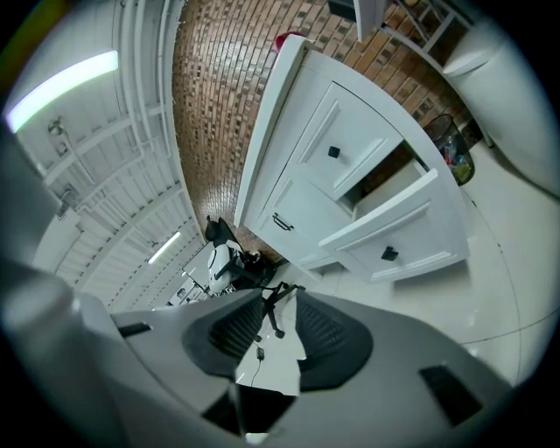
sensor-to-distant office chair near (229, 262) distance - 0.90 meters
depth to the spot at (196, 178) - 1.71 meters
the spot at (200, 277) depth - 2.79 meters
